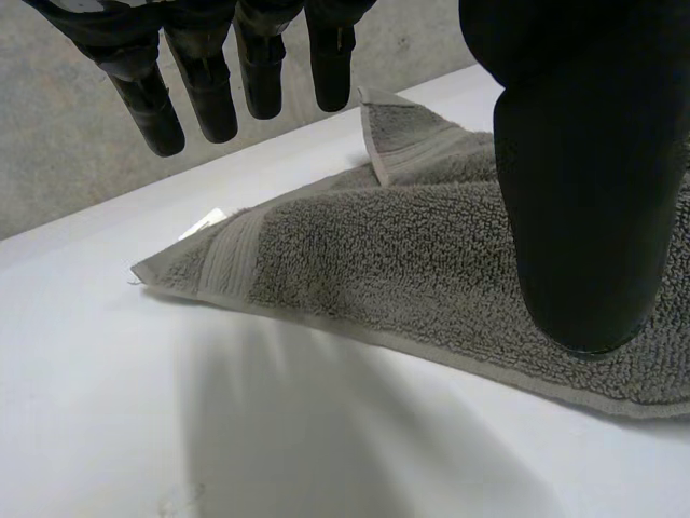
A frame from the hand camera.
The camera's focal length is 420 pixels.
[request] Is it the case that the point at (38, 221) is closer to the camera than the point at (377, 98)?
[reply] no
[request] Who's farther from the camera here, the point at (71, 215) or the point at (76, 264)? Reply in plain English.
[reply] When the point at (71, 215) and the point at (76, 264) are compared by camera distance, the farther is the point at (71, 215).
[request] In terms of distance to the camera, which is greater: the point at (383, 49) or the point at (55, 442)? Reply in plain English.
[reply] Between the point at (55, 442) and the point at (383, 49), the one that lies farther from the camera is the point at (383, 49).
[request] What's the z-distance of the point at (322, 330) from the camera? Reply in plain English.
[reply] Seen from the camera, the point at (322, 330) lies at a depth of 0.23m.
